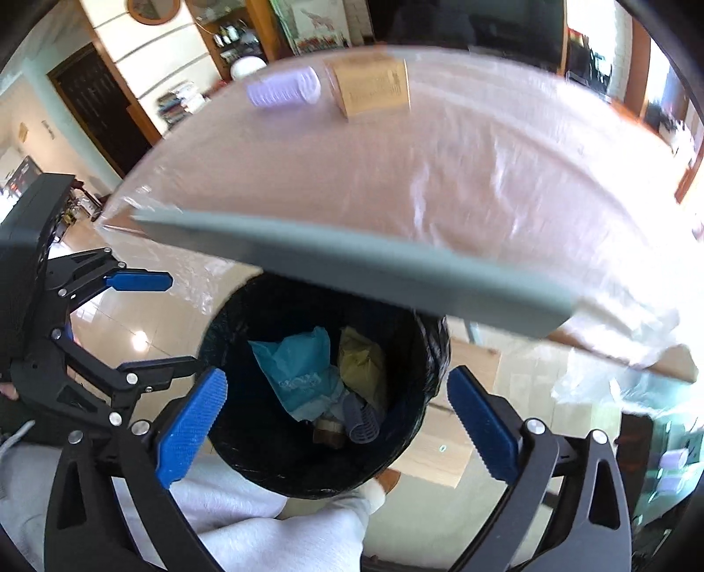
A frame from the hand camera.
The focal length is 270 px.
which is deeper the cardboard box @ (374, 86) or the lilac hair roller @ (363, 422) the lilac hair roller
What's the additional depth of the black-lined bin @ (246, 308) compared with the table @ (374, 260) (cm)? roughly 18.7 centimeters
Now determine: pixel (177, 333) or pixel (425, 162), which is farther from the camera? pixel (177, 333)
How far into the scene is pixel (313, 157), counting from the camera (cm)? roughly 17.8 centimeters
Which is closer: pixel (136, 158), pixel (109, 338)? pixel (109, 338)
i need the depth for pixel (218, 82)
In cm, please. roughly 154.2 centimeters
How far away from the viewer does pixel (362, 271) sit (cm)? roughly 12.1 centimeters
